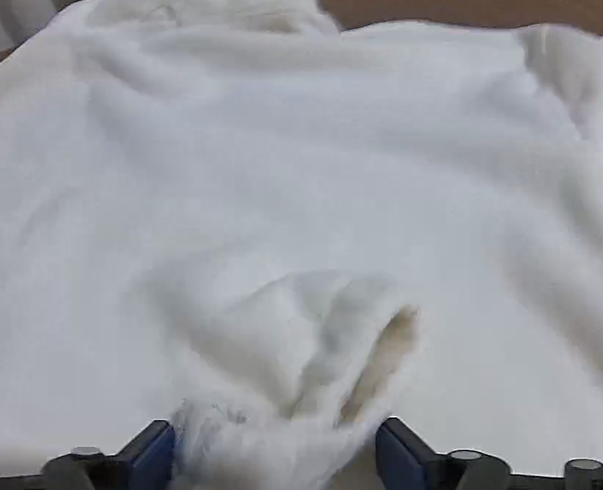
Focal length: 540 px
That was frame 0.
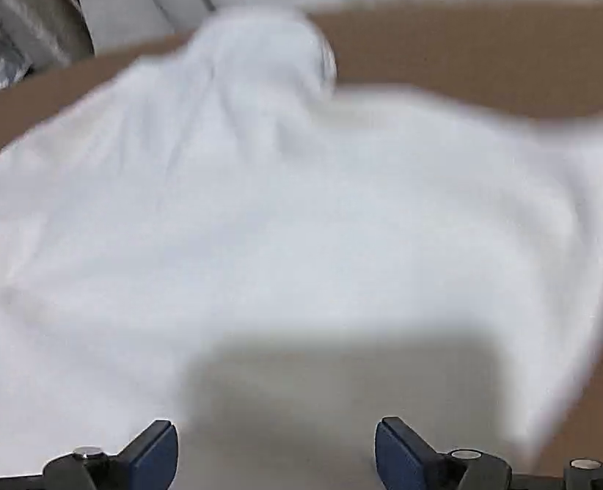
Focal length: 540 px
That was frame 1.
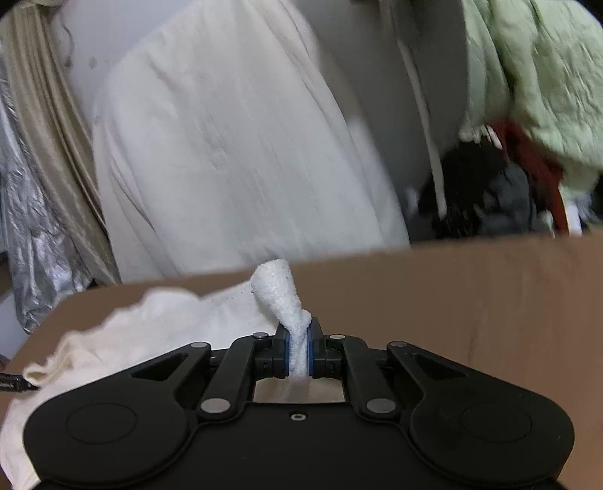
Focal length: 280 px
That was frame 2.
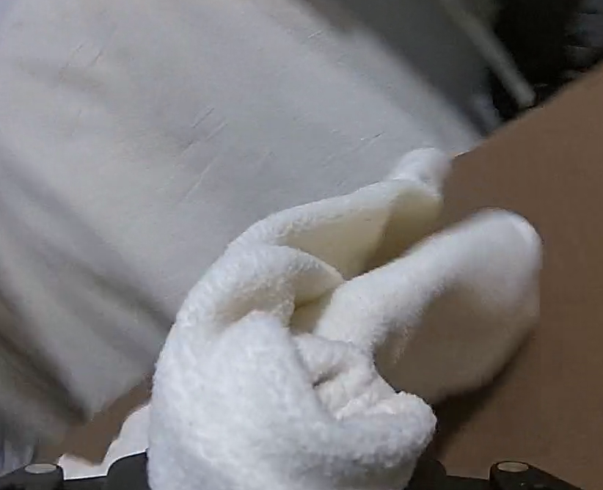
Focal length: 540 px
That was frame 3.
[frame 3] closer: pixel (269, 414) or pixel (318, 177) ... Pixel (269, 414)
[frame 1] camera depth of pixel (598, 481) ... 3 inches
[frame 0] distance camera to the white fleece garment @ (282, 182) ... 9 inches
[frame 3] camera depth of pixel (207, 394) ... 3 inches
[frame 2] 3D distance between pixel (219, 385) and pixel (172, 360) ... 1 inch
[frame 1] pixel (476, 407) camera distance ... 7 inches
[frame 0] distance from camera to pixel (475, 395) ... 6 inches
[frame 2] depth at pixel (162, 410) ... 2 inches
